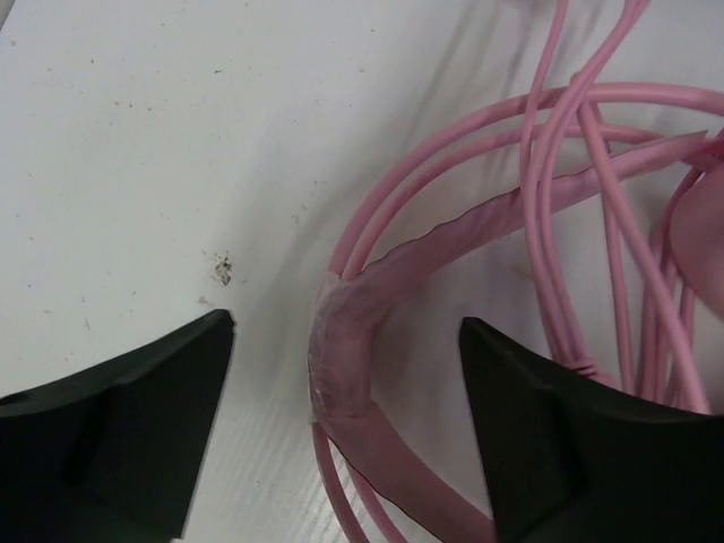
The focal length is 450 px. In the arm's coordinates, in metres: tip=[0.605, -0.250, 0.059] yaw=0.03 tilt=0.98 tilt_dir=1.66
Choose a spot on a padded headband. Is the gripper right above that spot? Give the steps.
Padded headband: pixel (360, 312)
Where the gripper would land: (344, 325)
Gap right in the image ~ 0.005 m
Gap up in the image ~ 0.004 m
Image right, in the arm's axes = (cos(yaw), sin(yaw)) = (cos(0.03), sin(0.03)) = (1.000, 0.030)
Image up, in the arm's axes = (-sin(yaw), cos(yaw)) = (-0.030, 1.000)
Move = gap right * image right + gap up * image up = 0.005 * (1.000, 0.030) + 0.004 * (-0.030, 1.000) = (0.005, 0.004) m
New position = tip + move = (0.605, -0.250) + (0.005, 0.004) = (0.610, -0.246) m
Distance to move = sqrt(0.005**2 + 0.004**2) = 0.006 m
Lined up (within 0.02 m)? 0.006 < 0.02, so yes
